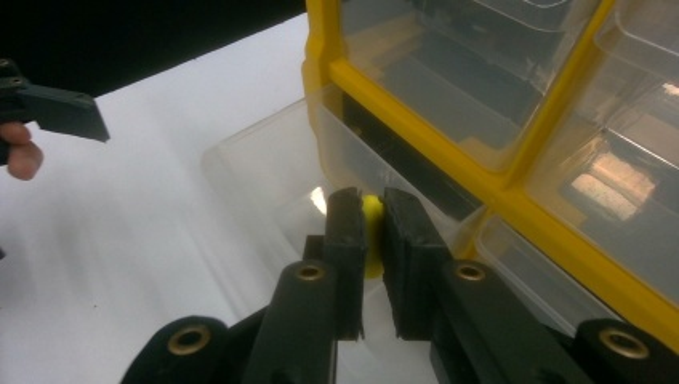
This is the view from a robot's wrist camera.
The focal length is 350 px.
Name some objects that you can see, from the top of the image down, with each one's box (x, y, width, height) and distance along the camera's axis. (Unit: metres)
1. yellow drawer cabinet: [303, 0, 376, 350]; 0.116 m
2. clear plastic drawer: [341, 0, 256, 170]; 0.139 m

